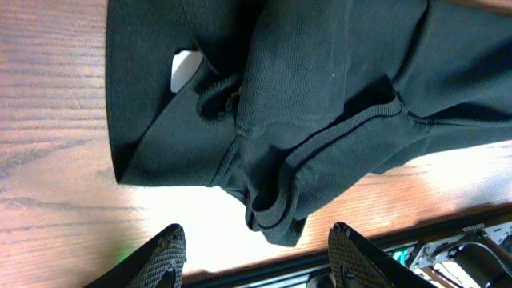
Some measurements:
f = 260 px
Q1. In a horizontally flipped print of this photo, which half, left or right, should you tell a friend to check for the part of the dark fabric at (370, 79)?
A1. left

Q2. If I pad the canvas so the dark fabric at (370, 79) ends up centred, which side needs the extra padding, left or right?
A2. right

